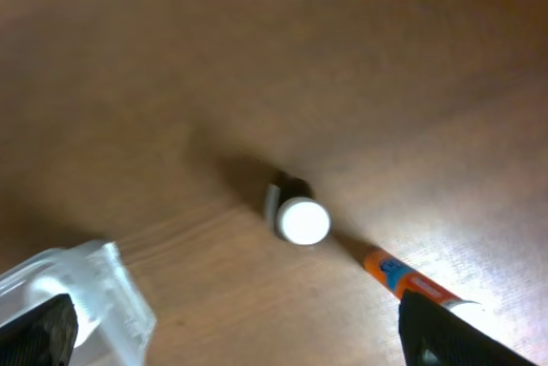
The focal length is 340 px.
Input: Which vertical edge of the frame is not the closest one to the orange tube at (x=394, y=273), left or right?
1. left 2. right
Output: 1
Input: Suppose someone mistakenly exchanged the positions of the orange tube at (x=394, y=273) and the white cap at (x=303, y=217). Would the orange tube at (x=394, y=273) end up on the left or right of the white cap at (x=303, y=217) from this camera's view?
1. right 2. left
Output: 2
